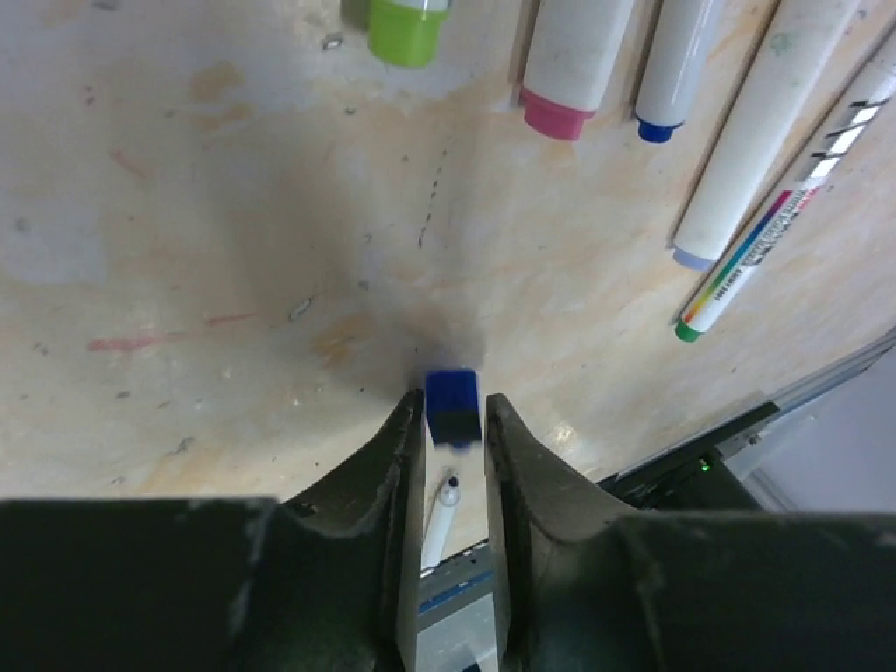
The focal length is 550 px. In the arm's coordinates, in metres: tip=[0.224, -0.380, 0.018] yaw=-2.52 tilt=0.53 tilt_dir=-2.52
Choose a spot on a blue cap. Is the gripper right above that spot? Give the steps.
Blue cap: pixel (451, 399)
Where the gripper would land: (458, 407)
Gap right in the picture ~ -0.003 m
Gap up in the picture ~ 0.007 m
Picture right, in the arm's axes = (cos(yaw), sin(yaw)) = (cos(-2.52), sin(-2.52)) = (-0.813, -0.582)
Picture up, in the arm's axes = (-sin(yaw), cos(yaw)) = (0.582, -0.813)
Move = gap right * picture right + gap up * picture up = -0.003 * (-0.813, -0.582) + 0.007 * (0.582, -0.813) = (0.007, -0.004) m
Target = tip + move = (0.224, -0.380) + (0.007, -0.004) = (0.231, -0.384) m
Length of the move = sqrt(0.007**2 + (-0.004)**2) = 0.008 m
Lined up (within 0.02 m)? 0.008 < 0.02, so yes
